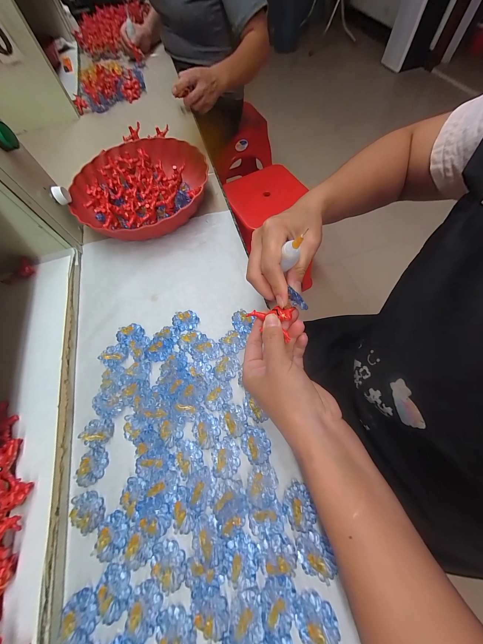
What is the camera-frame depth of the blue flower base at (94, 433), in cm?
25.2
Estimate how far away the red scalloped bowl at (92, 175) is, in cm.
39.5
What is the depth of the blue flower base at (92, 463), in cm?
24.0
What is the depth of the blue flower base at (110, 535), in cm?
21.4
